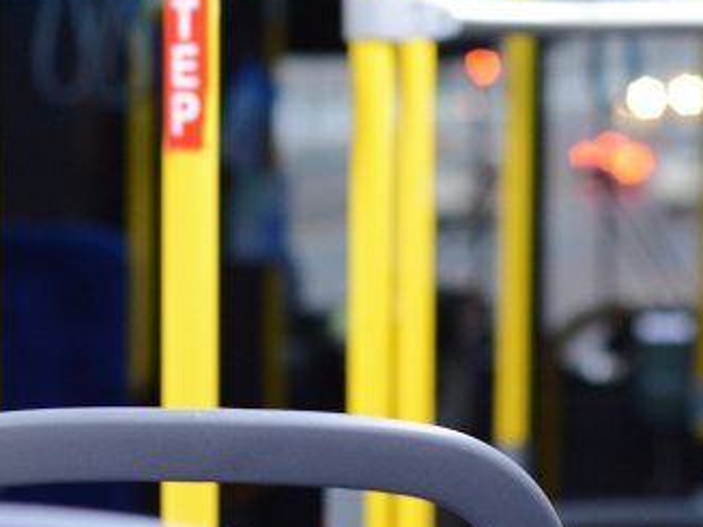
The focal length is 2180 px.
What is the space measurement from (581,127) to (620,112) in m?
0.10

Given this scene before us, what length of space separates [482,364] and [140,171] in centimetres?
90

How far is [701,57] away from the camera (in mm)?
4703

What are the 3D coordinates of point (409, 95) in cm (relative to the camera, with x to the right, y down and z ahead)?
(5, -15, 188)

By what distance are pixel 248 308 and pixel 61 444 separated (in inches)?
151

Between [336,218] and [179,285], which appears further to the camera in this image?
[336,218]

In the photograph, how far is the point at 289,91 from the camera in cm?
477

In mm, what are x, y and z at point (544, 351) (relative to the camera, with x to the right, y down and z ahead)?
(444, 202, 4982)

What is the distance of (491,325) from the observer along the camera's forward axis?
16.2 ft

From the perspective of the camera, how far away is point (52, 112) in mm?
4621

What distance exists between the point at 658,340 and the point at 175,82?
139 inches

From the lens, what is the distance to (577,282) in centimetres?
494

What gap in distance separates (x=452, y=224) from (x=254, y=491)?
0.73 meters

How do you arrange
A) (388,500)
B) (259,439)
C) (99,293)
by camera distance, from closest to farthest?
(259,439) → (388,500) → (99,293)

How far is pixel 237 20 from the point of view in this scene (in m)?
4.71

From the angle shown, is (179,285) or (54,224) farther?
(54,224)

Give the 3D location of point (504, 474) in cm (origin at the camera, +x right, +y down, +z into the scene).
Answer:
(6, 8, 86)

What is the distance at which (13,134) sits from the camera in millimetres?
4660

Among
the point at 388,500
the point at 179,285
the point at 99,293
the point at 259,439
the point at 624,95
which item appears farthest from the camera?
the point at 624,95

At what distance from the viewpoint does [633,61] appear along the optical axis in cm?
474

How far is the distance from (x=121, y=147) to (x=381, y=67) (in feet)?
9.76

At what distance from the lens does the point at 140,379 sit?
4.70 metres

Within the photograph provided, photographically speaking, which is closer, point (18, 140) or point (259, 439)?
point (259, 439)
